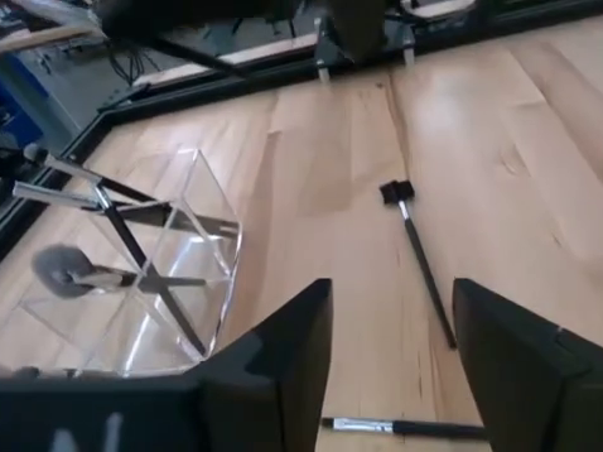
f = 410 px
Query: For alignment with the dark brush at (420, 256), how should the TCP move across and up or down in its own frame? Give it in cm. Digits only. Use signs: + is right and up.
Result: 3.1, -5.4
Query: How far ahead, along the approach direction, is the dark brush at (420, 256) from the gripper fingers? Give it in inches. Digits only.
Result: 5.9
